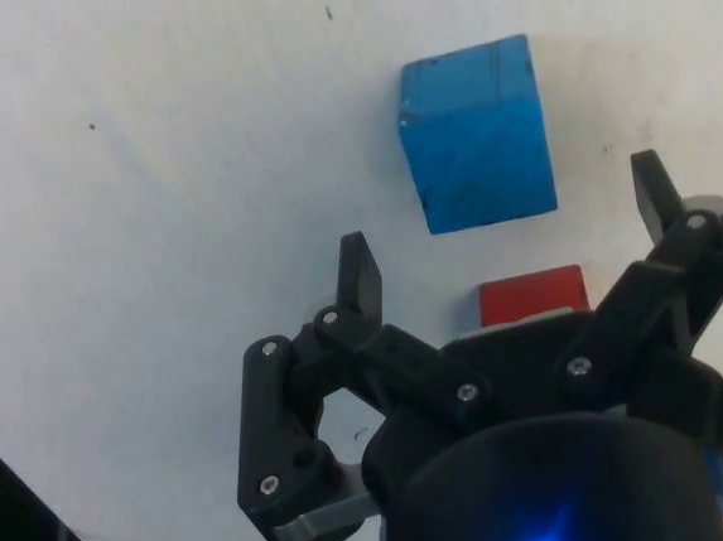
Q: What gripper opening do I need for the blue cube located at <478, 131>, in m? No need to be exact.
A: I'd put it at 0.05 m.
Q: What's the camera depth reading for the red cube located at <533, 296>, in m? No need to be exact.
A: Its depth is about 0.36 m.
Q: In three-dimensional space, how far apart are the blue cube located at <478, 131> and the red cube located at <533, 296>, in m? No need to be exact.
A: Looks like 0.12 m.
